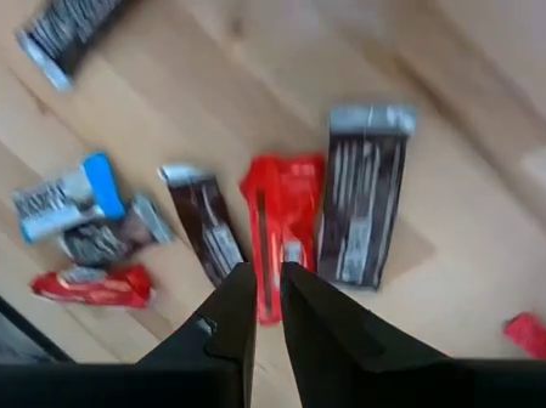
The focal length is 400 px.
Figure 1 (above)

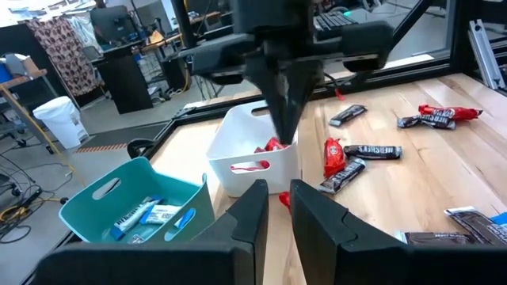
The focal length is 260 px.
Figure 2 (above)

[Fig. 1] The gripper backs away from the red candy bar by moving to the right.
